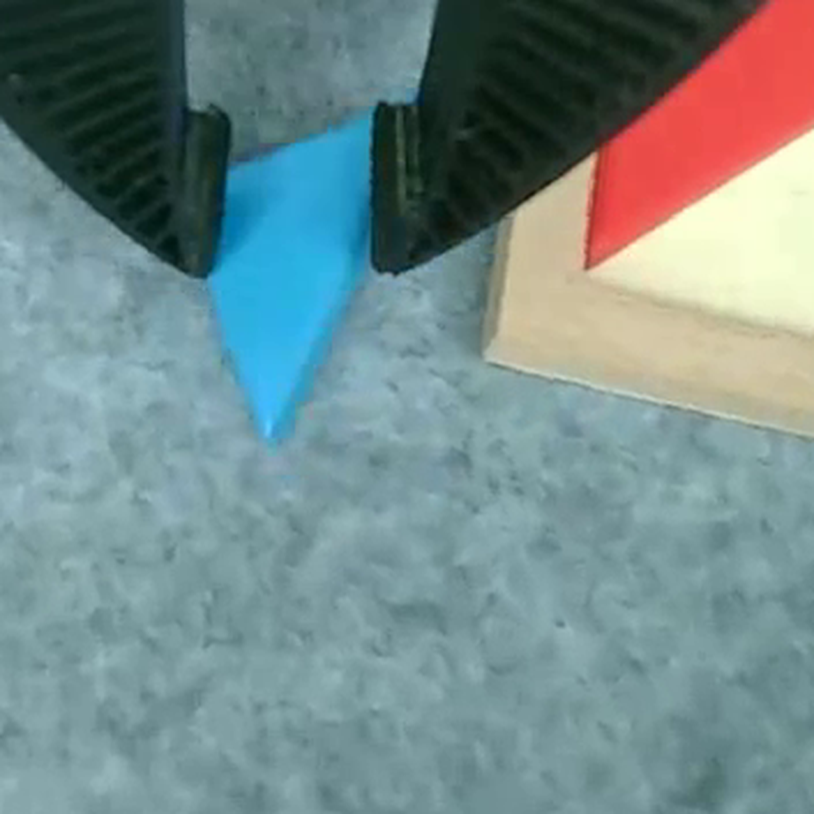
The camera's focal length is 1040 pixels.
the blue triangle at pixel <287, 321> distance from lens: 12 cm
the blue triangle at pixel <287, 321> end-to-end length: 4 cm
